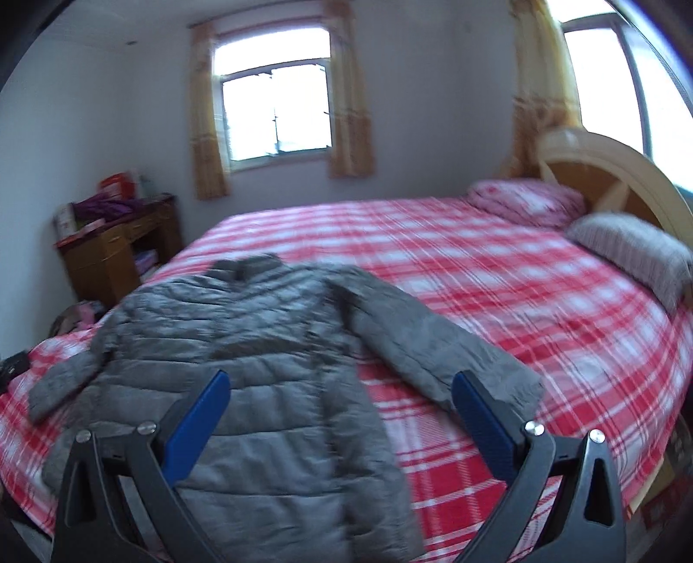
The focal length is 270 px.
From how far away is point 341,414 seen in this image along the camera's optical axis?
0.242m

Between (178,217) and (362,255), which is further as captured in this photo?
(178,217)

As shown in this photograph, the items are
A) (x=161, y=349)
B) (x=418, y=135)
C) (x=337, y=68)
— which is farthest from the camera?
(x=418, y=135)

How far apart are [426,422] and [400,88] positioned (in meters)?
2.427

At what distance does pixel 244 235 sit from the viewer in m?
1.003

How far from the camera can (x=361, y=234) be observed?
33.60 inches

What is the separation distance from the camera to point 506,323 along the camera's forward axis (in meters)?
0.370

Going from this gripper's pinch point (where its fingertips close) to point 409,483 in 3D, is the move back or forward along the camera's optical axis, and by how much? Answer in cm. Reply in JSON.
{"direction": "forward", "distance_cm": 5.5}

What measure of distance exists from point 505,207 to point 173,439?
1314mm

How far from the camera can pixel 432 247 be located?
69.6 centimetres

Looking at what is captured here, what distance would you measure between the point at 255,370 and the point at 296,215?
1043 millimetres

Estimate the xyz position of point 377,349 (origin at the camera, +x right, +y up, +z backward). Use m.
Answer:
(0.050, -0.068, -0.332)

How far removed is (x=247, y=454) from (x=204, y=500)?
6.8cm

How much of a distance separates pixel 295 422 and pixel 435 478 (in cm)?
14.9

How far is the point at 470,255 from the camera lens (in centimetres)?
63.1

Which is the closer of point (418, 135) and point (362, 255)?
point (362, 255)

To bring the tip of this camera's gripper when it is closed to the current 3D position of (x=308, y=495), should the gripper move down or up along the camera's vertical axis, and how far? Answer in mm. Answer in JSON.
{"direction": "down", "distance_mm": 133}

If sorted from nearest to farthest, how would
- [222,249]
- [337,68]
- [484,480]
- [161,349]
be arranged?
[484,480], [161,349], [222,249], [337,68]

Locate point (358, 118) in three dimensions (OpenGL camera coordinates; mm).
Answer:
(166, 1424, -1788)

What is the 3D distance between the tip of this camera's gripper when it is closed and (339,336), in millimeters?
237

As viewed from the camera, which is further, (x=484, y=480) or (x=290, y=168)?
(x=290, y=168)

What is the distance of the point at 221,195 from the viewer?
204.5cm

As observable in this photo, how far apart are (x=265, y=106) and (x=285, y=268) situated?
6.934 ft

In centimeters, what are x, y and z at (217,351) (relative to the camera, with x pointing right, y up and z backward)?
(-17.3, -8.0, -35.0)

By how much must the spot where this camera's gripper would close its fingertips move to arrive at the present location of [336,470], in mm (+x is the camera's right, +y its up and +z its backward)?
(-2, -117, -69)

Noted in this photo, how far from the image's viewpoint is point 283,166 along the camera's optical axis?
2.050 meters

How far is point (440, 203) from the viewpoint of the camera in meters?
1.265
